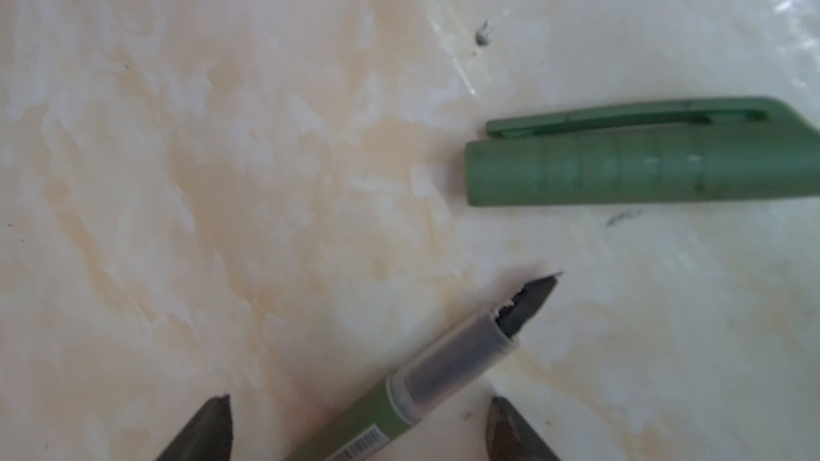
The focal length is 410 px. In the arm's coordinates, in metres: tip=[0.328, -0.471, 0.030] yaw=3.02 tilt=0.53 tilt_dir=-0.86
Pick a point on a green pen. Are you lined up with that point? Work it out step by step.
Green pen: at (410, 392)
Spot straight below the gripper: (370, 394)
Offset right in the picture ≈ 0.011 m
Offset up in the picture ≈ 0.003 m
Picture right, in the arm's axes = (cos(yaw), sin(yaw)) = (cos(3.02), sin(3.02)) = (-0.993, 0.121)
Picture up, in the arm's axes = (-sin(yaw), cos(yaw)) = (-0.121, -0.993)
Move = offset right × picture right + offset up × picture up = 0.011 × (-0.993, 0.121) + 0.003 × (-0.121, -0.993) = (-0.011, -0.002) m
New position = tip + move = (0.328, -0.471) + (-0.011, -0.002) = (0.317, -0.473) m
Distance to move = √((-0.011)² + (-0.002)²) = 0.011 m
Lined up (within 0.02 m)? 0.011 < 0.02, so yes
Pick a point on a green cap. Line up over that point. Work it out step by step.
Green cap: at (707, 148)
Spot straight below the gripper: (370, 394)
Offset right in the picture ≈ 0.062 m
Offset up in the picture ≈ 0.059 m
Picture right, in the arm's axes = (cos(yaw), sin(yaw)) = (cos(3.02), sin(3.02)) = (-0.993, 0.121)
Picture up, in the arm's axes = (-sin(yaw), cos(yaw)) = (-0.121, -0.993)
Move = offset right × picture right + offset up × picture up = 0.062 × (-0.993, 0.121) + 0.059 × (-0.121, -0.993) = (-0.069, -0.051) m
New position = tip + move = (0.328, -0.471) + (-0.069, -0.051) = (0.259, -0.522) m
Distance to move = √((-0.069)² + (-0.051)²) = 0.086 m
Already lined up (within 0.02 m)? 0.086 ≥ 0.02, so no
